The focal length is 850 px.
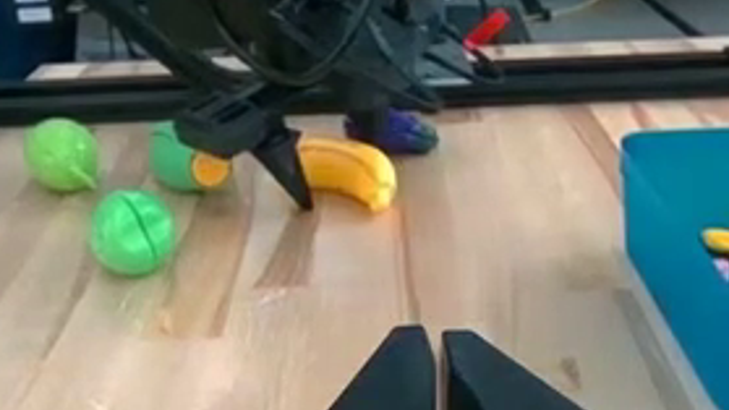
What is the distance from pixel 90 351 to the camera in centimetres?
43.6

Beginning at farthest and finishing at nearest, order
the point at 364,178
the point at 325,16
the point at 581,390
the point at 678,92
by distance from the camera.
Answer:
the point at 678,92 > the point at 364,178 > the point at 325,16 > the point at 581,390

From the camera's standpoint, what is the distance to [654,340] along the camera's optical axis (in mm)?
424

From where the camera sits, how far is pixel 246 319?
45.8cm

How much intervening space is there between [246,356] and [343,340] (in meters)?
0.05

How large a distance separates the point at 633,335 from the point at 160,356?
0.24 metres

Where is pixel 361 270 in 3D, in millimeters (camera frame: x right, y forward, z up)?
(-1, 501, -38)

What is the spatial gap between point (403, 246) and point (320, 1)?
0.16 meters

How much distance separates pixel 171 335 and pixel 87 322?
5.1 cm

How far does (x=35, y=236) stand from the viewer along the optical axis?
21.98 inches

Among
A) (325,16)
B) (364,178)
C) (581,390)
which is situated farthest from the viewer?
(364,178)

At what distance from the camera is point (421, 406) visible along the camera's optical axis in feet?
0.27

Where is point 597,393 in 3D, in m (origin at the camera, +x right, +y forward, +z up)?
(0.107, 0.387, -0.086)

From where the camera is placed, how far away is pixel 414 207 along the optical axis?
0.58 meters

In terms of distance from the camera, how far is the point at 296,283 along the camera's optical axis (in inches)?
19.33

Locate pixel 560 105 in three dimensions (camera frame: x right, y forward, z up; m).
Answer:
(0.173, 0.750, 0.087)

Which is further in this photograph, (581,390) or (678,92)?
(678,92)

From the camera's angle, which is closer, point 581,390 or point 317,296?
point 581,390

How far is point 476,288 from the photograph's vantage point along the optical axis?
0.48 meters

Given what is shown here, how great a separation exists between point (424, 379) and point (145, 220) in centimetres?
43.1

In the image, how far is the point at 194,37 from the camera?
0.43 m

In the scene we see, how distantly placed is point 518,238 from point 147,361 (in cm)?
23.4

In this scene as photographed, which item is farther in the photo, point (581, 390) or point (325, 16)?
point (325, 16)
